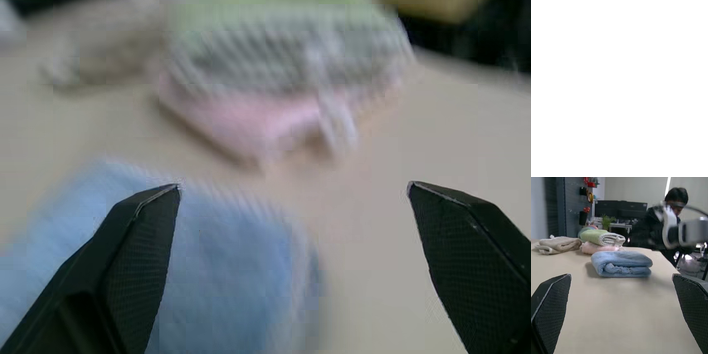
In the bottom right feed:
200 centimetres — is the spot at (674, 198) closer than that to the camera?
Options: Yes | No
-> Yes
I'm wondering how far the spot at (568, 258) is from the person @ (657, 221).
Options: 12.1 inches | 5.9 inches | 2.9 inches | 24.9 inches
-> 12.1 inches
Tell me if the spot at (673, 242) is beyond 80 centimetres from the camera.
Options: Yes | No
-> No
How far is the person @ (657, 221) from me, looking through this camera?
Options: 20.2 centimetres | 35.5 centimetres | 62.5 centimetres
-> 35.5 centimetres
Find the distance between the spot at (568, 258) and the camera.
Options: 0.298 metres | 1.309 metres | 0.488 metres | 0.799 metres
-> 0.488 metres
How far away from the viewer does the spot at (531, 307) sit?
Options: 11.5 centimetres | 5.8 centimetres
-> 5.8 centimetres
